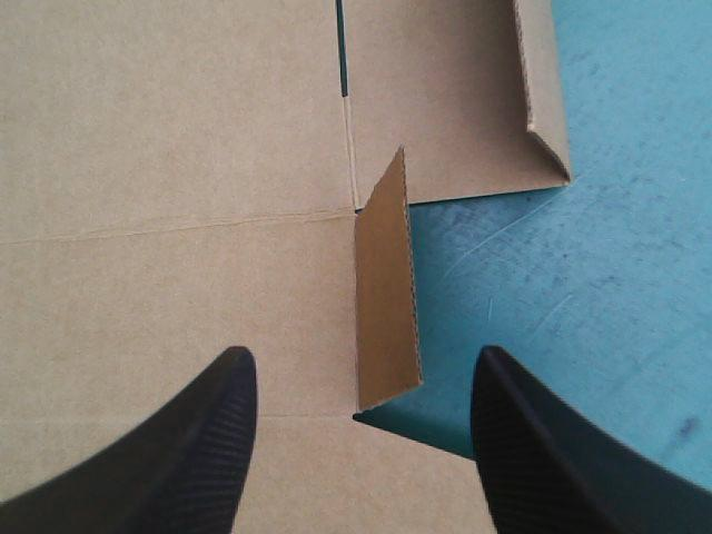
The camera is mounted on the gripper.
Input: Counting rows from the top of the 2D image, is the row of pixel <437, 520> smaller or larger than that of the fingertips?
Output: Larger.
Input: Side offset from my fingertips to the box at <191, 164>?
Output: Left by 9.1 cm.
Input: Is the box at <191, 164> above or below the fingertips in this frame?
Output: Above.
